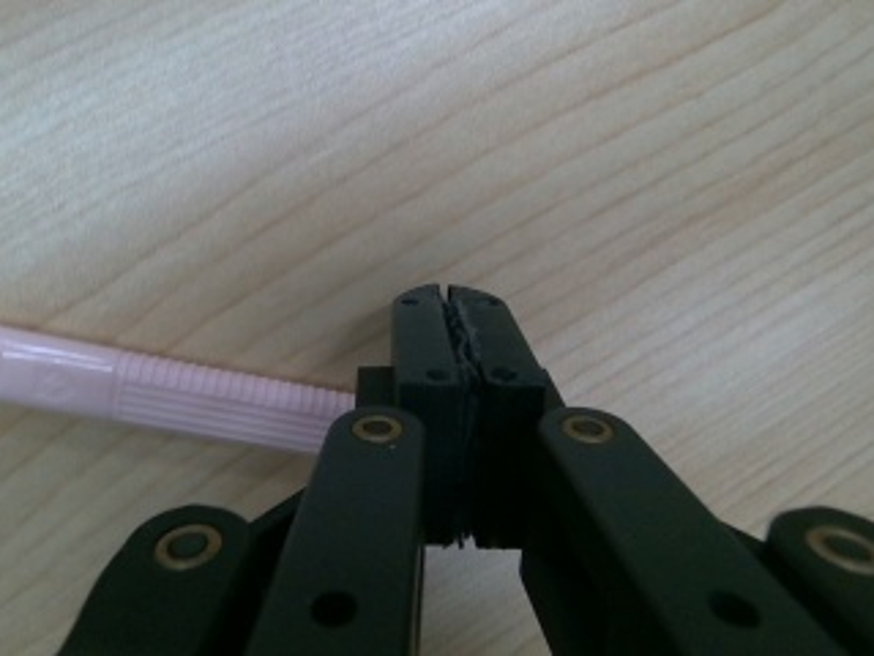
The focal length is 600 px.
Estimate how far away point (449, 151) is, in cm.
10.6
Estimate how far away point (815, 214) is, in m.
0.12
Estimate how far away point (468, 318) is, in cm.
8.9
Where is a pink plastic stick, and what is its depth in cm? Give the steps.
Position in the image: (77, 381)
Opposite edges: (68, 410), (81, 343)
Size in pixels = √((81 − 68)² + (410 − 343)²) = 68 px
Actual size ≈ 1.2 cm
Depth = focal length × actual size / size in pixels = 600 × 1.2 / 68 = 10.6 cm
